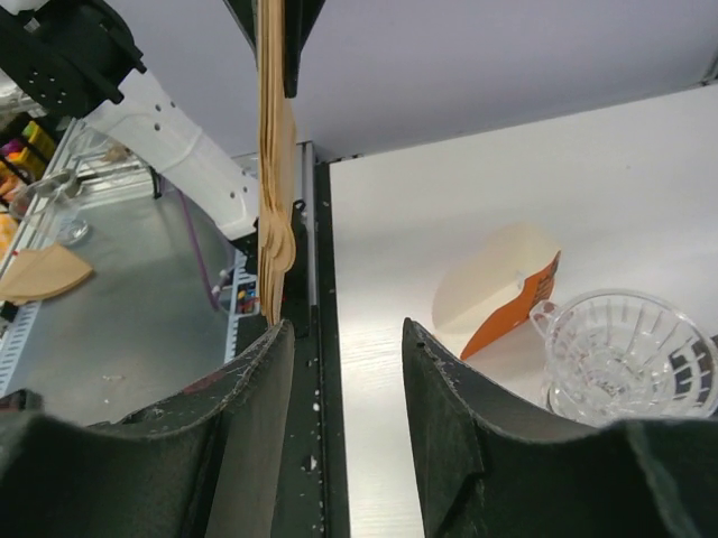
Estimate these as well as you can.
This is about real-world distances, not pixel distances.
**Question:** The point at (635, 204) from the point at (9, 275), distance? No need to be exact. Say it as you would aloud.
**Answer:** one thousand twelve millimetres

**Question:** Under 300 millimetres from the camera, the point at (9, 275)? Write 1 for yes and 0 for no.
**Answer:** 0

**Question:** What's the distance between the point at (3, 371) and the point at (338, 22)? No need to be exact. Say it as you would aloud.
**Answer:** seven hundred twenty-nine millimetres

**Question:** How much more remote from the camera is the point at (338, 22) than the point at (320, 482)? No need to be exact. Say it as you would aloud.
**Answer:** one hundred seventy-seven millimetres

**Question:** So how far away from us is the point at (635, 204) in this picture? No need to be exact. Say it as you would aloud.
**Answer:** six hundred ten millimetres

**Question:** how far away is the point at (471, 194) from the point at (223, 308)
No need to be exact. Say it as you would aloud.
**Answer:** four hundred thirteen millimetres

